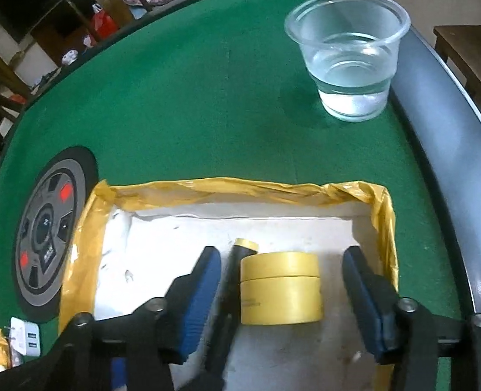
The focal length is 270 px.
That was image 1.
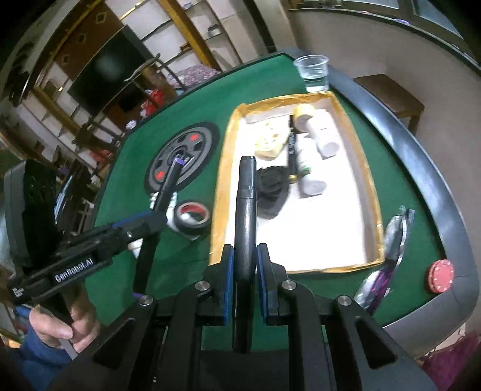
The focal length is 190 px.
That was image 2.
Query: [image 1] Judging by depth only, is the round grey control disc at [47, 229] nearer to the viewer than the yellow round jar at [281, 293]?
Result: no
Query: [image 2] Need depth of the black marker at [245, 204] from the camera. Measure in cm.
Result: 12.3 centimeters
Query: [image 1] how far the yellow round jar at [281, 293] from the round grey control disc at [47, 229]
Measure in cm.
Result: 31.1 centimeters
